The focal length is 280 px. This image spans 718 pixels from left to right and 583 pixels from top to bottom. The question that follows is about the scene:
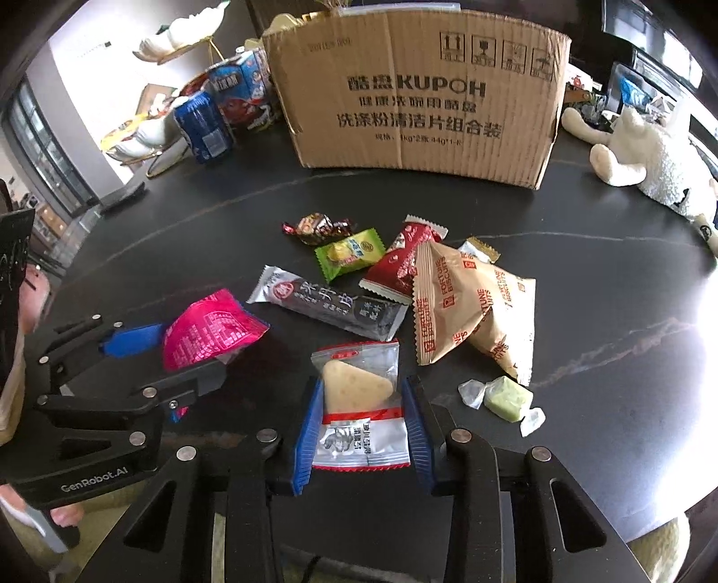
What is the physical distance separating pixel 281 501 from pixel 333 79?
0.294m

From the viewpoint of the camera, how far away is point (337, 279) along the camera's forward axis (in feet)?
0.615

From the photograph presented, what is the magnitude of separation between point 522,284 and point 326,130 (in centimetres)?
20.4

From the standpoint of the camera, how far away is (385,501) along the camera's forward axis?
12.0 centimetres

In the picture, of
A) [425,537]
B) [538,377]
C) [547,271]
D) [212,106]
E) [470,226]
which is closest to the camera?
[425,537]

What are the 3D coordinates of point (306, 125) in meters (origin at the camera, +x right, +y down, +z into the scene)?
(-0.052, -0.165, 0.206)

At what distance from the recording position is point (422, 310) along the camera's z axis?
0.469 ft

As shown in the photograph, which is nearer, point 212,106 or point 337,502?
point 337,502

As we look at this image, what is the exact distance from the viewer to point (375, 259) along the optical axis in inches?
7.29

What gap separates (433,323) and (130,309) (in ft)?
0.955

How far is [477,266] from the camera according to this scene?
0.444 feet

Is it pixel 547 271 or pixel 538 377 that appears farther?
pixel 547 271

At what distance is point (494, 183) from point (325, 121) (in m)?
0.162

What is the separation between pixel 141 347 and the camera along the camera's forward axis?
0.443 ft

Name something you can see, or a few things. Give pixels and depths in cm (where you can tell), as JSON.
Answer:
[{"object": "clear cheese-wedge packet", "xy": [359, 395]}, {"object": "silver bar", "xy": [328, 305], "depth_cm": 16.1}, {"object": "dark table", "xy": [606, 278]}]

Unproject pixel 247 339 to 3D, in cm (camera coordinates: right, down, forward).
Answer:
(-6.0, 1.6, 13.4)

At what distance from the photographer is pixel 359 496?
123 millimetres

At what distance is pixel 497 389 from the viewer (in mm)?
130
